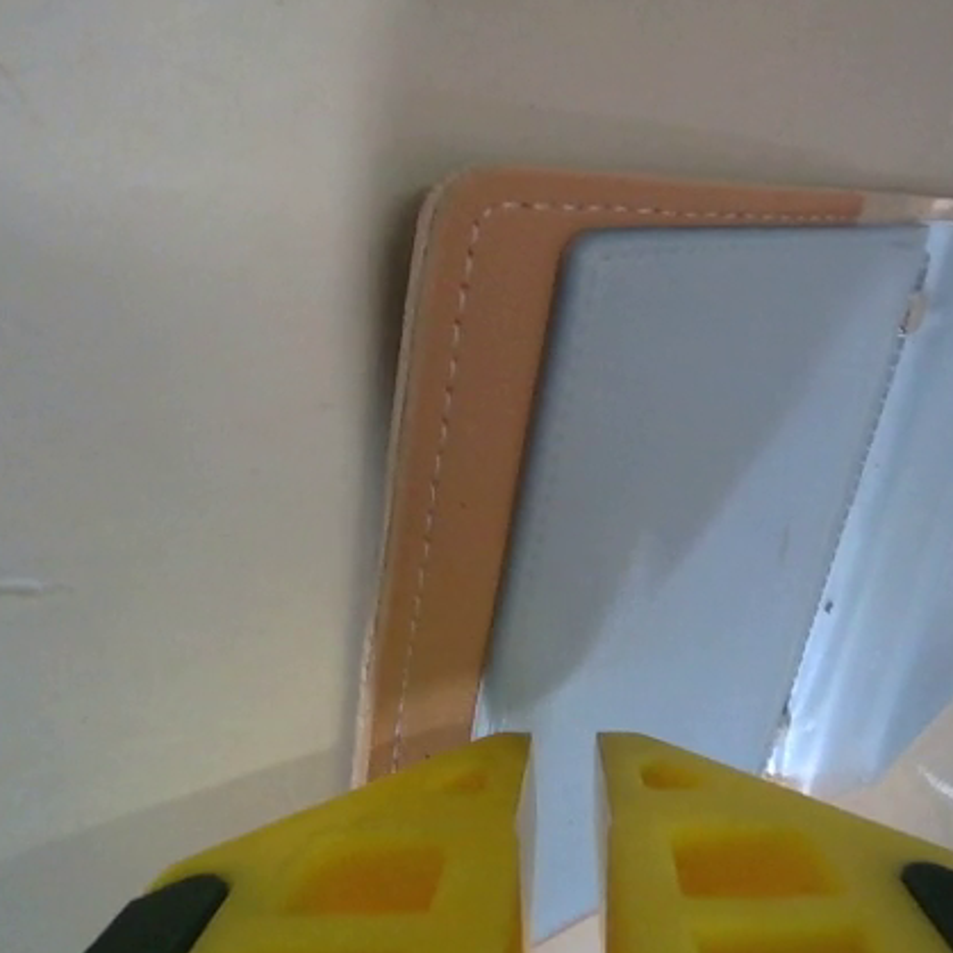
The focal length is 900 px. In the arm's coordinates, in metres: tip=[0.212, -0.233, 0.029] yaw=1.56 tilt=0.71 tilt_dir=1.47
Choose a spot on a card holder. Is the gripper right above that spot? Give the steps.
Card holder: at (446, 467)
Going straight down, the gripper lands at: (533, 749)
Gap right in the picture ~ -0.006 m
Gap up in the picture ~ 0.037 m
Picture right, in the arm's axes = (cos(yaw), sin(yaw)) = (cos(1.56), sin(1.56)) = (0.011, 1.000)
Picture up, in the arm's axes = (-sin(yaw), cos(yaw)) = (-1.000, 0.011)
Move = gap right * picture right + gap up * picture up = -0.006 * (0.011, 1.000) + 0.037 * (-1.000, 0.011) = (-0.037, -0.006) m
Goal = tip + move = (0.212, -0.233) + (-0.037, -0.006) = (0.175, -0.239) m
Length of the move = sqrt((-0.037)**2 + (-0.006)**2) = 0.037 m
Lined up (within 0.02 m)? 0.037 >= 0.02, so no
